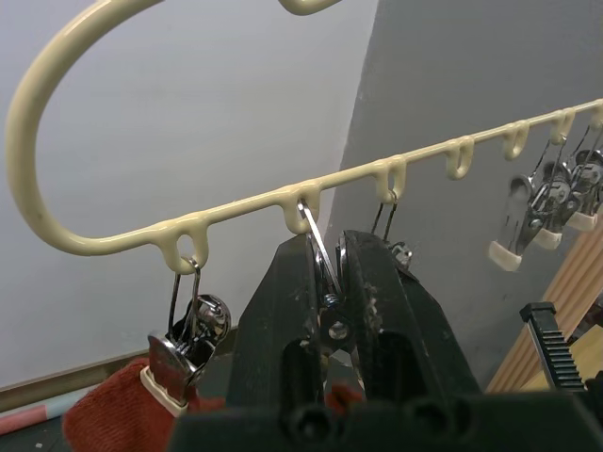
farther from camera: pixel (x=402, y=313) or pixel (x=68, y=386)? pixel (x=68, y=386)
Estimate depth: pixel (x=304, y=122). 91.5 cm
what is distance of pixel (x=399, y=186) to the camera 15.0 cm
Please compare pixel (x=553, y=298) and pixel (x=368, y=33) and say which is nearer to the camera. pixel (x=553, y=298)
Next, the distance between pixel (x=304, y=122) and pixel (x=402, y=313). 88.7 cm
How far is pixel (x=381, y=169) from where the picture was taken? 13.9 cm
